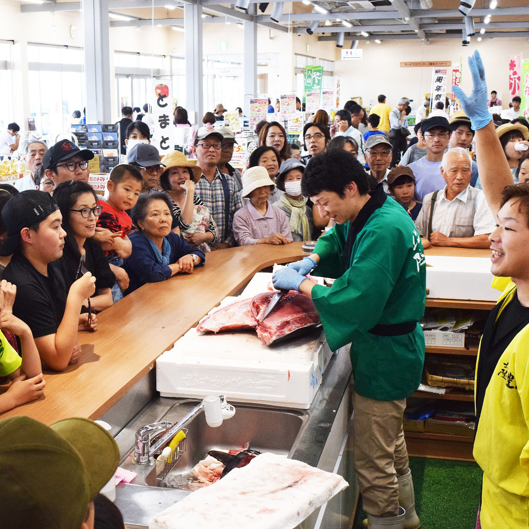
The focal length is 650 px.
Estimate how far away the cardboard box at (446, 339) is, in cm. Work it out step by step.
Edge pixels: (424, 337), (464, 339)
Real size: about 24.4 cm
Size in the image = sqrt((464 - 424)^2 + (339 - 337)^2) = 40 px
Depth = focal length * real size / size in the image = 650 * 24.4 / 40 = 396.5 cm
